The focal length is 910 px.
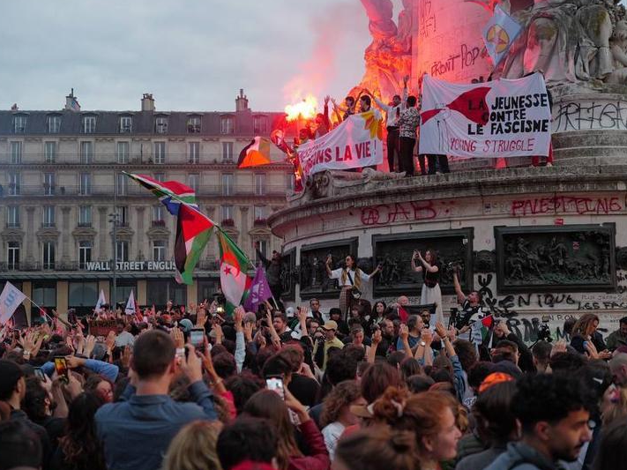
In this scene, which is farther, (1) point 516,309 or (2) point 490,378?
(1) point 516,309

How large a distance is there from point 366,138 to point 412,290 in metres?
4.22

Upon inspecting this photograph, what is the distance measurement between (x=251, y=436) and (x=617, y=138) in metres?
19.7

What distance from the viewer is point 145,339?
5481 millimetres

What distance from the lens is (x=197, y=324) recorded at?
17.7 metres

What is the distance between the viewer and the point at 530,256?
19996 mm

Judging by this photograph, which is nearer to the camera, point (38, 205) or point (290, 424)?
point (290, 424)

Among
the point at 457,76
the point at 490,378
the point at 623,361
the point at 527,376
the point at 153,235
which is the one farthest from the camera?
the point at 153,235

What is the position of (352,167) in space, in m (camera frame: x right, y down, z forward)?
(0.99, -1.71, 23.28)

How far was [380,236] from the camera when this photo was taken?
21.9 m

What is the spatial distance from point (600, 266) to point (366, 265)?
17.7 ft

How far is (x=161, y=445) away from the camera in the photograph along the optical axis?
5207 mm

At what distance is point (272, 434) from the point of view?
4.58 metres

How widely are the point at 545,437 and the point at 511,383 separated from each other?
79 cm

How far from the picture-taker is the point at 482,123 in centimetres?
2059

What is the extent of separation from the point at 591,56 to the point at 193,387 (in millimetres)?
19903

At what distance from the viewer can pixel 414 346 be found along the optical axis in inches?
492

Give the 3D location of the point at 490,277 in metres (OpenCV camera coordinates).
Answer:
(3.96, 0.95, 20.25)

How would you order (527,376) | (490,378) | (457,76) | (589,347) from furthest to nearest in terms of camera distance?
1. (457,76)
2. (589,347)
3. (490,378)
4. (527,376)

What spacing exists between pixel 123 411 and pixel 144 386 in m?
0.20

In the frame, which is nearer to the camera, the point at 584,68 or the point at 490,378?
the point at 490,378

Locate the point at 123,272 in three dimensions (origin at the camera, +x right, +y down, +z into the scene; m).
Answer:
(-16.10, 3.21, 76.86)

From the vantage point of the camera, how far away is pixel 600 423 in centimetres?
621
